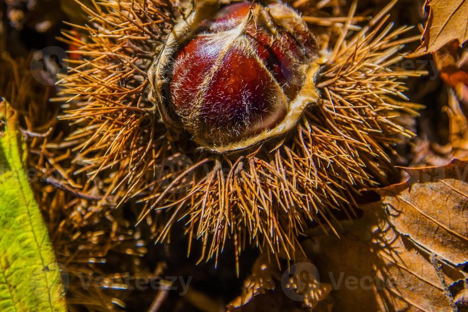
Q1. I want to know how far the spot at (354, 216) is from the camera.
A1. 15.4 cm.

Q2. How far does the spiky husk at (263, 168) sit from the glossy brown chestnut at (239, 71)?
A2. 2.1 cm.

Q3. i need the depth for the spot at (302, 54)
A3. 14.8 cm.

Q4. distance from camera to the spot at (360, 109)?
A4. 14.4 cm.

Q5. Please report the distance between the lens and the glossy brown chestnut at (239, 71).
A5. 14.0 cm.

Q6. I'd like the distance from the camera to the spiky husk at (263, 168).
A6. 14.2 cm.

Q7. What's the depth of the spot at (138, 84) in this frame?
A7. 14.9 cm.

